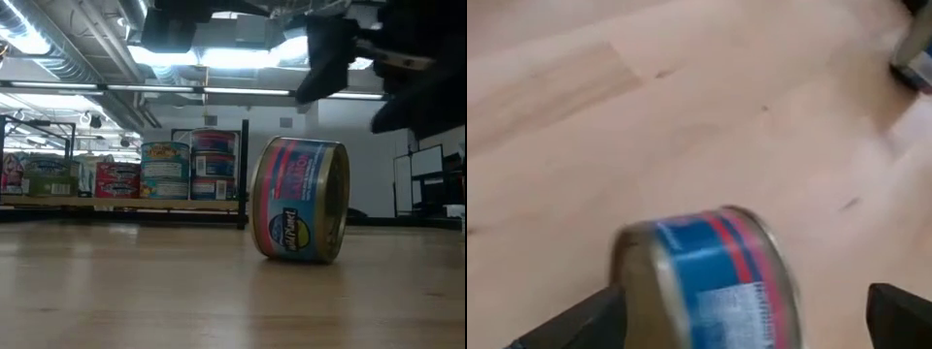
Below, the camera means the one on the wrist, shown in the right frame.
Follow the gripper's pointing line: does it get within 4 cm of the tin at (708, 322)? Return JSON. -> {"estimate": true}
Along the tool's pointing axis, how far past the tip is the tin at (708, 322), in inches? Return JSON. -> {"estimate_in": 0.7}
